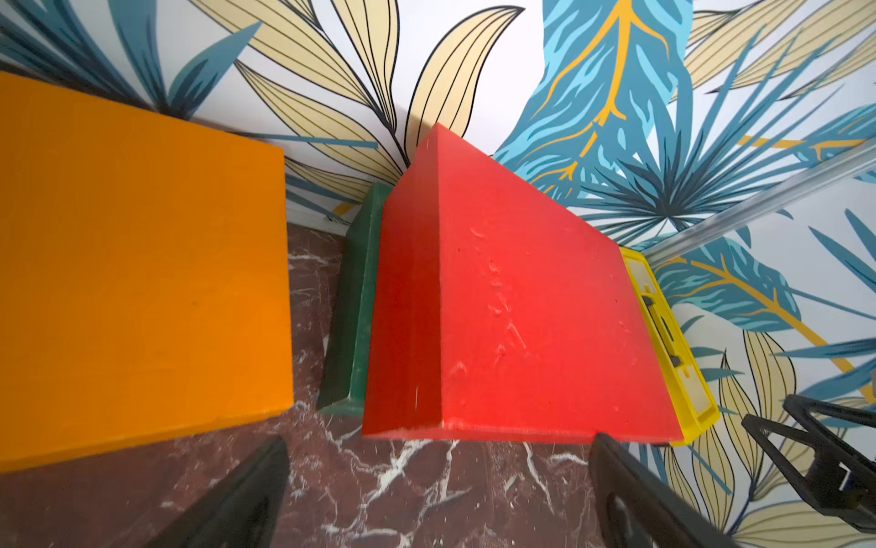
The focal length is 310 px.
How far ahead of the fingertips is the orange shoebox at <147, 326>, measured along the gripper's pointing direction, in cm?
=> 11.3cm
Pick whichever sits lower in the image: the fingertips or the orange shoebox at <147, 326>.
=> the fingertips
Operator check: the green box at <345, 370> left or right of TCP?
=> left
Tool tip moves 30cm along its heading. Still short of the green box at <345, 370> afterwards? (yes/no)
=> no
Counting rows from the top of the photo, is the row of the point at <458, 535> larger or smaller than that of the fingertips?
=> larger
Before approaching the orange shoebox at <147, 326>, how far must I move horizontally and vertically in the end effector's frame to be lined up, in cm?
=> 20.2cm left, 4.0cm down
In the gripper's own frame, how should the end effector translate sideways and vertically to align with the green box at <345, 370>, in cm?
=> 9.0cm left, 12.7cm down
